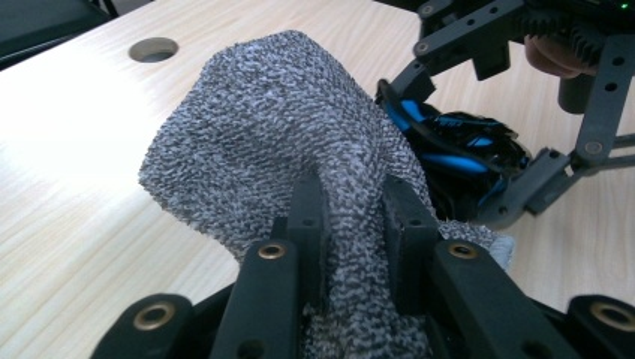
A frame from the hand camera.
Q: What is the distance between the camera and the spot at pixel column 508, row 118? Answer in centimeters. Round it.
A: 31 cm.
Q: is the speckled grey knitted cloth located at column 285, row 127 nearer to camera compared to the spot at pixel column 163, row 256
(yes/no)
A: Yes.
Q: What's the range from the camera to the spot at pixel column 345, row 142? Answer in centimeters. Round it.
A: 10 cm.
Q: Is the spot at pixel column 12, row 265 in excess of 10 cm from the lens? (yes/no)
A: Yes.
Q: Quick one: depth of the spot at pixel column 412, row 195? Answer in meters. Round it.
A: 0.09 m.
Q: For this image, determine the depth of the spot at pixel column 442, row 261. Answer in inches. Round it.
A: 3 in.
